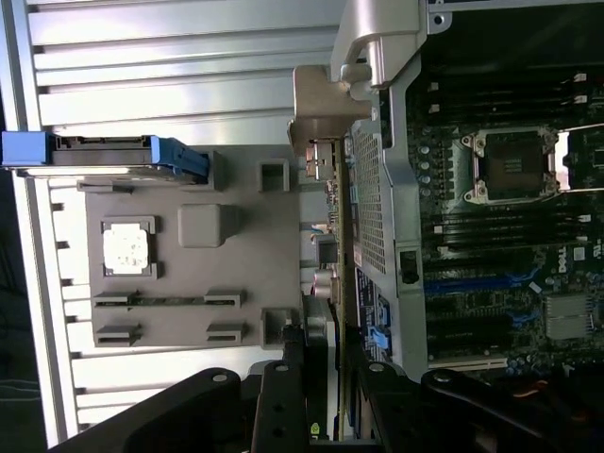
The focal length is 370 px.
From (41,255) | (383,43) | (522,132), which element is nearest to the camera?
(383,43)

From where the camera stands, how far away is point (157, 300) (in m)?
0.38

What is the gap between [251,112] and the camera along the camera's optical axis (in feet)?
1.25

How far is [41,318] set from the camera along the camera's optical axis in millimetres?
393

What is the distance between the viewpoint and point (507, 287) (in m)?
0.38

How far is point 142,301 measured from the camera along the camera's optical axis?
37.3 cm

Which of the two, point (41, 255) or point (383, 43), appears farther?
point (41, 255)

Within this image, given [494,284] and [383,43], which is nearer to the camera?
[383,43]

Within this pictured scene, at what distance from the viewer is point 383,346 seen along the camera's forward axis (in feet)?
0.85

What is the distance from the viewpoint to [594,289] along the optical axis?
1.251 ft

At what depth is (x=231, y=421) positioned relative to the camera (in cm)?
9.9

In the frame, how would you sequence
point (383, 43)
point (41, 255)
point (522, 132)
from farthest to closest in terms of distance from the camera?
point (41, 255) → point (522, 132) → point (383, 43)

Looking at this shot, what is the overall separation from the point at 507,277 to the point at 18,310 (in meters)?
1.49

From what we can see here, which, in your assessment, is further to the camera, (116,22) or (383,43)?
(116,22)

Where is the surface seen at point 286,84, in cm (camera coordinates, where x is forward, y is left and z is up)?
(37.9, 1.5, 15.0)

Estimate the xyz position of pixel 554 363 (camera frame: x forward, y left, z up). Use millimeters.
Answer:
(387, -267, -140)

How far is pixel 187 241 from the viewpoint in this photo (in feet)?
0.80

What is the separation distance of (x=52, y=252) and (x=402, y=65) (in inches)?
15.14

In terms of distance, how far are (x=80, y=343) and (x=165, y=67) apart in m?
0.31

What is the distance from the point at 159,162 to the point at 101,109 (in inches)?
8.56

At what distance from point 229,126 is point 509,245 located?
1.015 feet

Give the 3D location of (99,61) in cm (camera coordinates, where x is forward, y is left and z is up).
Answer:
(37.8, 20.7, 17.4)

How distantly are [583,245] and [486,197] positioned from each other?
0.379 feet
